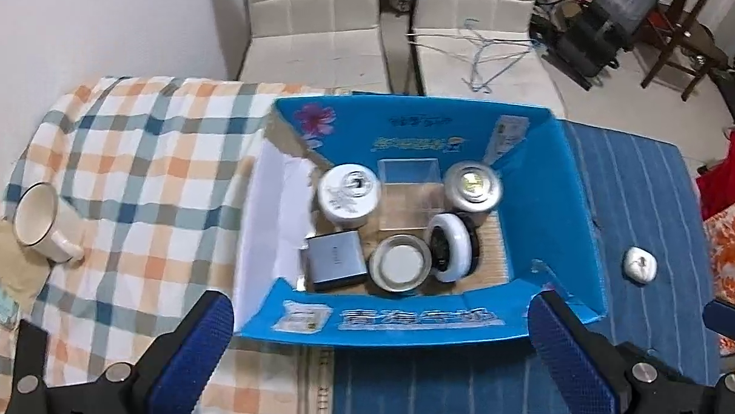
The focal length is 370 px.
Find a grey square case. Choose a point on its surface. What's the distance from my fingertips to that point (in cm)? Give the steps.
Where the fingertips would meet: at (378, 282), depth ≈ 13.1 cm
Grey square case: at (335, 257), depth ≈ 38.5 cm
Ahead = object depth − fingertip depth = 38.5 − 13.1 = 25.4 cm
Right of the fingertips ≈ -4.5 cm
Down from the fingertips ≈ 4.1 cm
Total distance = √(ahead² + right² + down²) = √(25.4² + (-4.5)² + 4.1²) = 26.1 cm
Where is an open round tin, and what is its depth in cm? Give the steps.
Location: (401, 263)
Edge pixels: (369, 264), (432, 264)
Size in pixels = 432 − 369 = 63 px
True size ≈ 6.7 cm
Depth = focal length × true size / size in pixels = 370 × 6.7 / 63 = 39.3 cm
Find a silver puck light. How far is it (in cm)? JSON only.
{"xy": [473, 187], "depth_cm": 40.7}
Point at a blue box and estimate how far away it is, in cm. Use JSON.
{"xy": [543, 192], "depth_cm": 39.5}
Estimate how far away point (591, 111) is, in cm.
154.5
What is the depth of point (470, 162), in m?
0.423
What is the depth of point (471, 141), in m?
0.433
